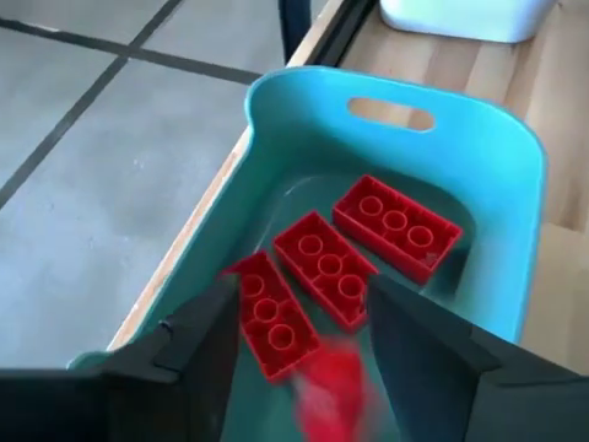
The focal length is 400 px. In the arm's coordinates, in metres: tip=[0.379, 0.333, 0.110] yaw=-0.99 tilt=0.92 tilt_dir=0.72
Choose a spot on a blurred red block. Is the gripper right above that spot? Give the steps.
Blurred red block: pixel (327, 387)
Going straight down, the gripper lands at: (332, 371)
Offset right in the picture ≈ -0.004 m
Offset up in the picture ≈ -0.007 m
Picture right, in the arm's axes = (cos(yaw), sin(yaw)) = (cos(-0.99), sin(-0.99)) = (0.549, -0.836)
Picture up, in the arm's axes = (-sin(yaw), cos(yaw)) = (0.836, 0.549)
Move = offset right × picture right + offset up × picture up = -0.004 × (0.549, -0.836) + (-0.007) × (0.836, 0.549) = (-0.008, 0.000) m
Target = tip + move = (0.379, 0.333) + (-0.008, 0.000) = (0.371, 0.333) m
Distance to move = √((-0.008)² + 0.000²) = 0.008 m
Lined up (within 0.02 m)? 0.008 < 0.02, so yes
